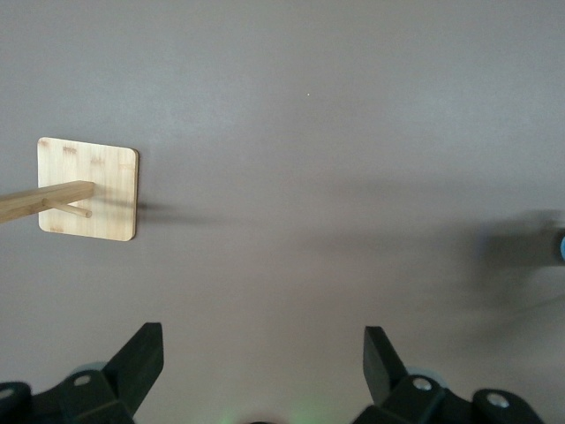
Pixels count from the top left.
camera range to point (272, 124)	0.566 m
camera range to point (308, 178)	0.586 m
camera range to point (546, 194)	0.598 m
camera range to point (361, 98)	0.560 m
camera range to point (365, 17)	0.535 m
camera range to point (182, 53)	0.542 m
